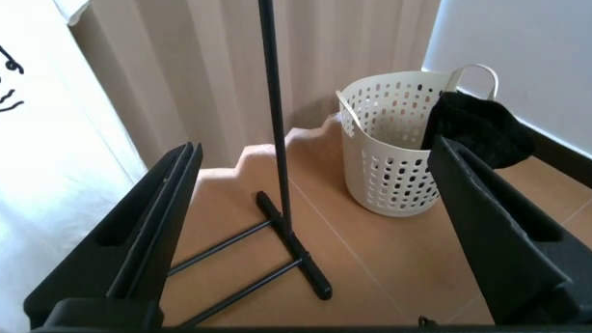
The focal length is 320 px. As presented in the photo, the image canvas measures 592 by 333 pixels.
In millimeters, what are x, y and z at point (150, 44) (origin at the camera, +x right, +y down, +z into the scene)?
(-373, -312, 798)

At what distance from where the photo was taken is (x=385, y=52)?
124.1 centimetres

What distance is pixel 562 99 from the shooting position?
1.045 meters

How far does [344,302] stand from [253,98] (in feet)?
2.233

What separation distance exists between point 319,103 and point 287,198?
52.8 cm

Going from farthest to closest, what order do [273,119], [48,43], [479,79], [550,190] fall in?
[479,79] > [550,190] > [273,119] > [48,43]

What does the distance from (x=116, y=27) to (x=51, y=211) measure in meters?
0.437

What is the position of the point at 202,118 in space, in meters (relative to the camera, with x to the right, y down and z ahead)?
(-0.291, -0.151, 0.980)

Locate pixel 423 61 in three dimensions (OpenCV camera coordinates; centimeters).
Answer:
(57.6, -47.7, 143.5)

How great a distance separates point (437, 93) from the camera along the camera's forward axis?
101.5 cm

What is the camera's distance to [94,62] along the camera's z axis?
704mm

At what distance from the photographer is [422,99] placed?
1.051 m

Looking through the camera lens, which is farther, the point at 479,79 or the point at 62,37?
the point at 479,79

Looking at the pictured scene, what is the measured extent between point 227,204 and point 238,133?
0.813 ft

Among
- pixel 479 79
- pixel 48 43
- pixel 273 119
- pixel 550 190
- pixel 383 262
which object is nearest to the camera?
pixel 48 43

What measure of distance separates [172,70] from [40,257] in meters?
0.571

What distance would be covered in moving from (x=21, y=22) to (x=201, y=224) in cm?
72.1

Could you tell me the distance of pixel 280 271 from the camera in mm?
876

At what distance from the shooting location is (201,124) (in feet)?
3.273

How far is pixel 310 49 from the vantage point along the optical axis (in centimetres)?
103.6

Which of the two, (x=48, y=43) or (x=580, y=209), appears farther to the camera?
(x=580, y=209)

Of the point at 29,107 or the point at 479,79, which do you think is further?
the point at 479,79

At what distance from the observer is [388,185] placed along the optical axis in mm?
876
